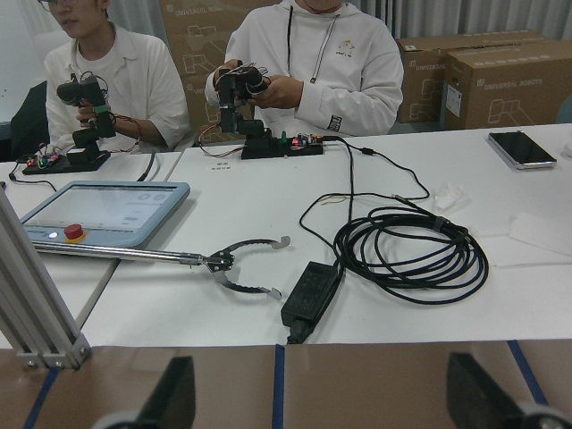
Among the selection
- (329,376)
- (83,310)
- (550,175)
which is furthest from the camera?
(550,175)

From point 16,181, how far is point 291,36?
2.698 feet

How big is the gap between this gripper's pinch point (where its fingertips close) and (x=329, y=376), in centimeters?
26.7

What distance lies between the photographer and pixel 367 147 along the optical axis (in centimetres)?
97.0

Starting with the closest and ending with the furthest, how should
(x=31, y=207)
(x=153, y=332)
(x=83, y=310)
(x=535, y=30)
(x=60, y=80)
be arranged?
(x=153, y=332) < (x=83, y=310) < (x=31, y=207) < (x=60, y=80) < (x=535, y=30)

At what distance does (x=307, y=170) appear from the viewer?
0.911 metres

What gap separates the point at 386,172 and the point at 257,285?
0.402 m

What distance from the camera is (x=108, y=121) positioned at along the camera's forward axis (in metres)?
0.994

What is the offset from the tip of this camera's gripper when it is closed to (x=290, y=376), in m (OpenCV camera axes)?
(-0.009, 0.102, 0.250)

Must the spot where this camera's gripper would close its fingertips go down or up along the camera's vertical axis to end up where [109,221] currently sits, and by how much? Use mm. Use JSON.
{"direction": "up", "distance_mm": 45}

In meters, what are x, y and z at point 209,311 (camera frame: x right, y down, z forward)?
(-0.112, 0.138, 0.593)

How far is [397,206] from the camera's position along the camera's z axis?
73.7 centimetres

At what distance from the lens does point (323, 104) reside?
1.146 metres

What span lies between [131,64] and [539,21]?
2.817m

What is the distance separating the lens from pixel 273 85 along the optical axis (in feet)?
3.614

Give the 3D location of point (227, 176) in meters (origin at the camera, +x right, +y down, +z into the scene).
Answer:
(-0.134, -0.084, 0.921)

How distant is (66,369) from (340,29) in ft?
3.607

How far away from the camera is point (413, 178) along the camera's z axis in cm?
84.5

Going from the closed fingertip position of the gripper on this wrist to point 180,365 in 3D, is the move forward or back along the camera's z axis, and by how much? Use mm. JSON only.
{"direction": "back", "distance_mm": 23}

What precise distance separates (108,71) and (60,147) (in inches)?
12.11

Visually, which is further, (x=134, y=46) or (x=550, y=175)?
(x=134, y=46)

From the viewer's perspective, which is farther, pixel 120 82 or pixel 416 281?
pixel 120 82

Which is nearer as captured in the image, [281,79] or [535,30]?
[281,79]

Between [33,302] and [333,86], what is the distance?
100.2 centimetres

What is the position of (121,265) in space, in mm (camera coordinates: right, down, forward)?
(-278, 86, 696)

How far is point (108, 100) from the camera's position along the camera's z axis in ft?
4.344

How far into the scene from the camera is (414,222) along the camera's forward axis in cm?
70.4
